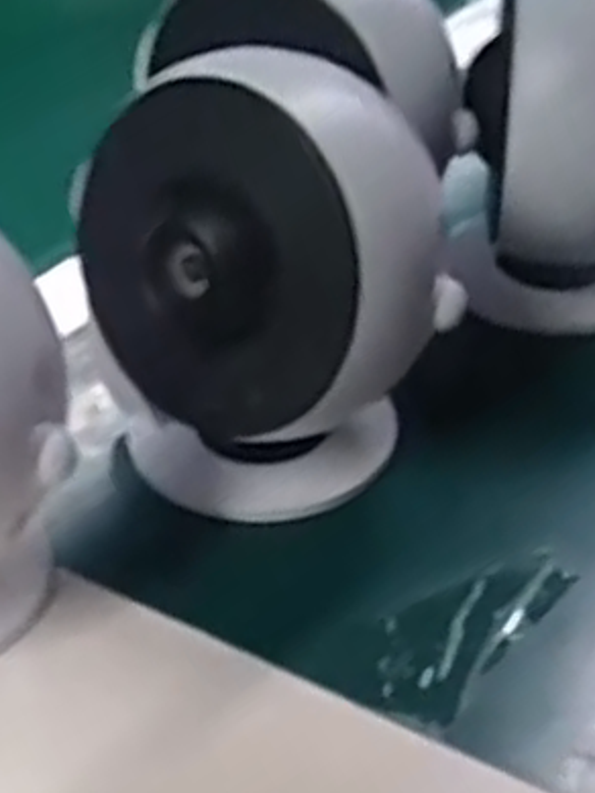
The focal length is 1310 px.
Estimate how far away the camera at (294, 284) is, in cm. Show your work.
Opposite edges: (270, 47), (270, 524)
True size ≈ 15.0 cm
Size in the image = 524 − 47 = 477 px
Depth = focal length × true size ÷ size in the image = 1310 × 15.0 ÷ 477 = 41.2 cm
